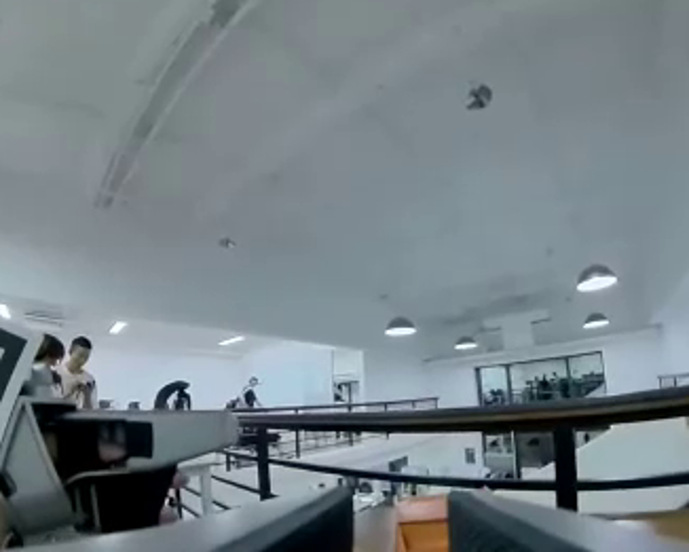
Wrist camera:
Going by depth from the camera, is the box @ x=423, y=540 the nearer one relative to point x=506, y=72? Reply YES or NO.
YES.
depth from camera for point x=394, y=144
9.9ft.
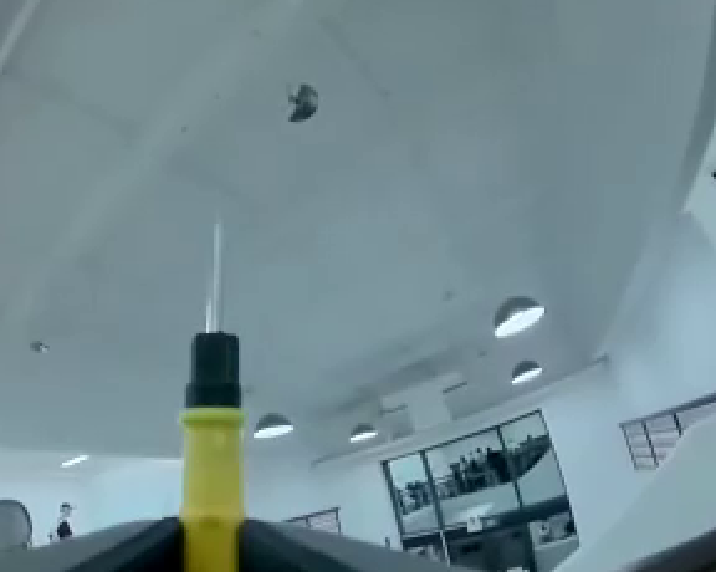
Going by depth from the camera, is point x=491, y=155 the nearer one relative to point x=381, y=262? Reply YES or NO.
YES.
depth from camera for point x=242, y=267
10.9ft.
